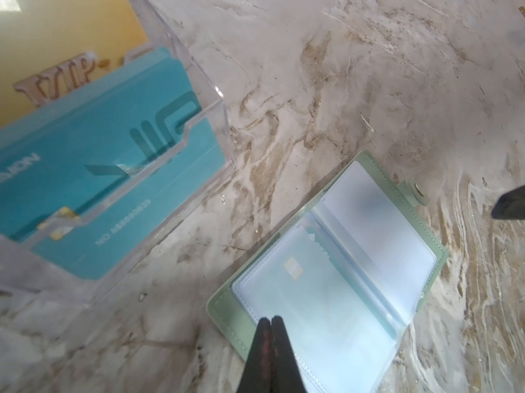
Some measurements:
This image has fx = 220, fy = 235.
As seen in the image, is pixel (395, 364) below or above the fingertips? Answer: In the image, pixel (395, 364) is below the fingertips.
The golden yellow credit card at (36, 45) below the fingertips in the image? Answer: No.
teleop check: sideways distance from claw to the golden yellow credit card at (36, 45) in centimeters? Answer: Maybe 8.0 cm left.
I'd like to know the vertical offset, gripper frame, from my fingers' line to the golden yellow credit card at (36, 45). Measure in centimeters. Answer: It's 10.0 cm up.
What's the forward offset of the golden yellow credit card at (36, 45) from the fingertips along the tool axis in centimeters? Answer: About 3.4 cm, forward only.
